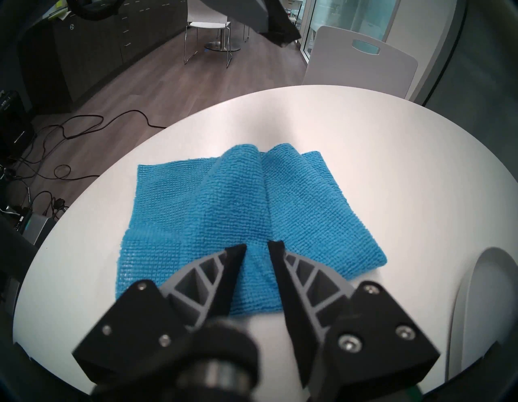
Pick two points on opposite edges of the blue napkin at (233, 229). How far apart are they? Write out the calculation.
Real span ≈ 15.4 cm
Endpoints: (122, 240), (358, 218)
Span in pixels = sqrt((358 - 122)^2 + (240 - 218)^2) = 237 px
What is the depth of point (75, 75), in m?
1.353
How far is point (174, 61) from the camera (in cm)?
233.4
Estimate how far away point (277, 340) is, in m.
0.096
